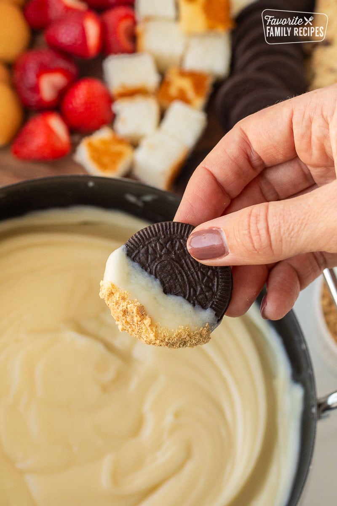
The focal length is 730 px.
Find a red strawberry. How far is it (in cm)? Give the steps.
Pixel: (42, 77)
Endpoints: (19, 95), (68, 58)
Size in pixels = sqrt((68 - 19)^2 + (95 - 58)^2) = 61 px
Real size ≈ 3.1 cm
Depth = focal length * real size / size in pixels = 730 * 3.1 / 61 = 37.1 cm
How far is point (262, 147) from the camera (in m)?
0.291
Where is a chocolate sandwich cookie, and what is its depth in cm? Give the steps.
Pixel: (165, 288)
Endpoints: (116, 250), (215, 327)
Size in pixels = sqrt((215 - 116)^2 + (327 - 250)^2) = 125 px
Real size ≈ 4.5 cm
Depth = focal length * real size / size in pixels = 730 * 4.5 / 125 = 26.3 cm
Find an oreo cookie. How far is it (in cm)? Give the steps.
Pixel: (180, 266)
Endpoints: (138, 232), (228, 305)
Size in pixels = sqrt((228 - 138)^2 + (305 - 232)^2) = 116 px
Real size ≈ 4.2 cm
Depth = focal length * real size / size in pixels = 730 * 4.2 / 116 = 26.4 cm
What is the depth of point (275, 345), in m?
0.330
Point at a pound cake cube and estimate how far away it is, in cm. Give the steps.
Pixel: (104, 154)
Endpoints: (76, 148), (132, 159)
Size in pixels = sqrt((132 - 76)^2 + (159 - 148)^2) = 57 px
Real size ≈ 2.9 cm
Depth = focal length * real size / size in pixels = 730 * 2.9 / 57 = 37.1 cm
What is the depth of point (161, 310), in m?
0.260
